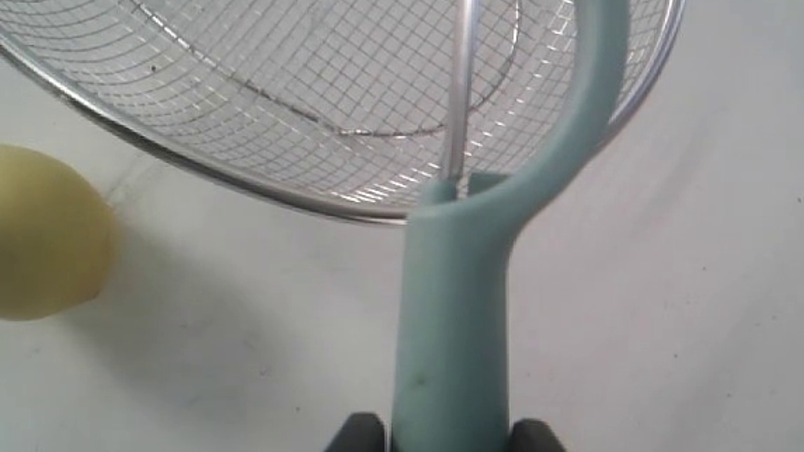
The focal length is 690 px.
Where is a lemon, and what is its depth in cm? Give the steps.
Location: (58, 225)
Edge pixels: (58, 160), (58, 310)
Apparent span = 310 - 160 = 150 px
True span ~ 5.1 cm
Distance = focal length * true span / apparent span = 690 * 5.1 / 150 = 23.5 cm
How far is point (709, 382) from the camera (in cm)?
28.0
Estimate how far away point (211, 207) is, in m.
0.28
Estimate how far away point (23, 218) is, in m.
0.21
